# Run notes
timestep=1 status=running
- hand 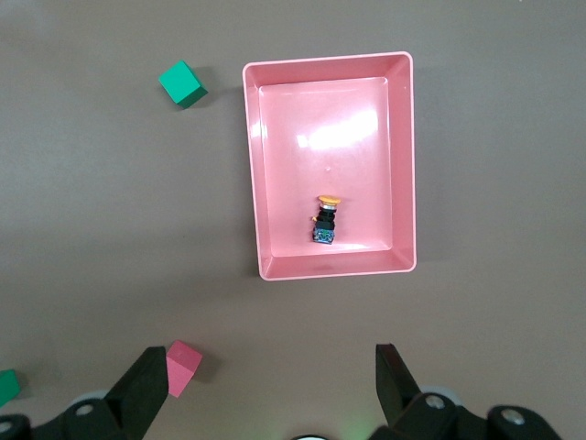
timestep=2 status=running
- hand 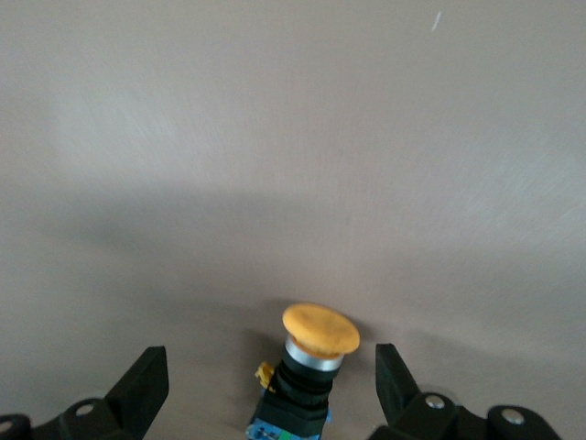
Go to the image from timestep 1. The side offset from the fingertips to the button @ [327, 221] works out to 7.0 centimeters right.
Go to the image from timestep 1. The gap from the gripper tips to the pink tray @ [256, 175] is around 41.4 centimeters.
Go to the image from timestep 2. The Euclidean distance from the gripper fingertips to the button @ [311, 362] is 2.0 centimeters.
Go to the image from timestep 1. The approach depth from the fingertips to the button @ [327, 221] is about 44.2 centimeters.
